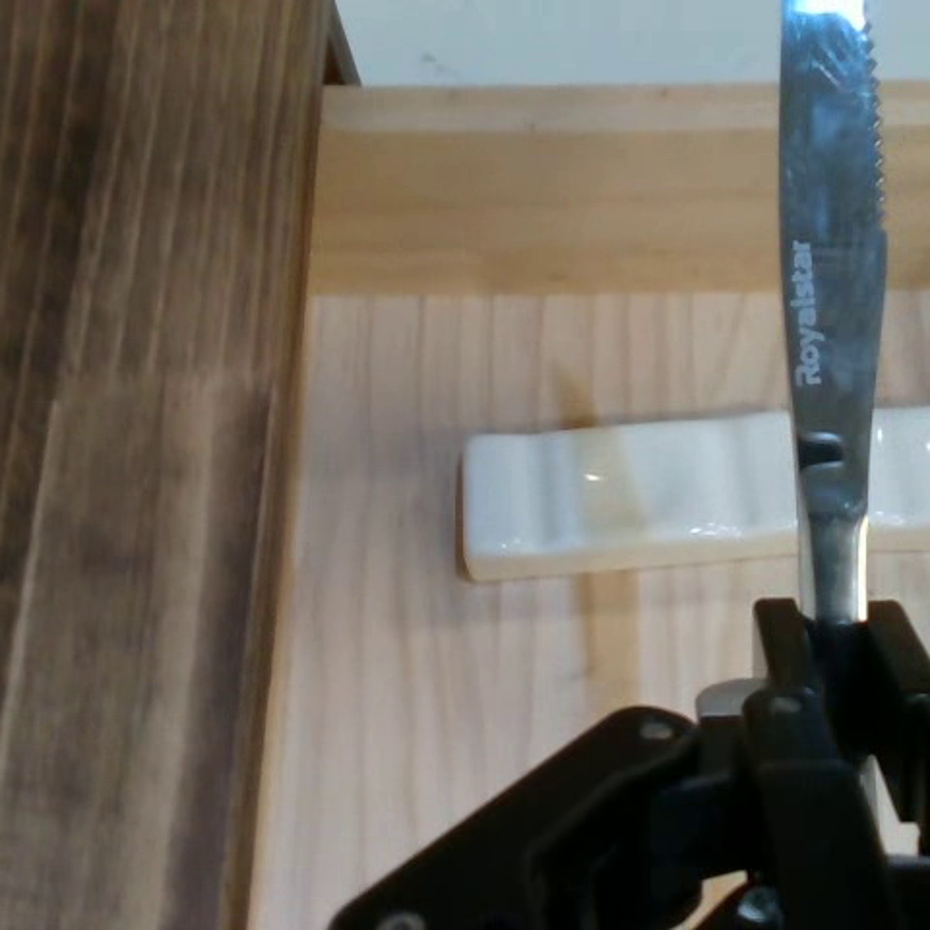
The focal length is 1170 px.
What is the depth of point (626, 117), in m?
0.327
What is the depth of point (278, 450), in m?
0.265
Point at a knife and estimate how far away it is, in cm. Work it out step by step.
Pixel: (834, 241)
Edge pixels: (786, 312), (881, 310)
Size in pixels = √((881 - 786)² + (312 - 310)²) = 95 px
Real size ≈ 1.3 cm
Depth = focal length × real size / size in pixels = 1170 × 1.3 / 95 = 16.0 cm
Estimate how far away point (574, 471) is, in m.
0.356
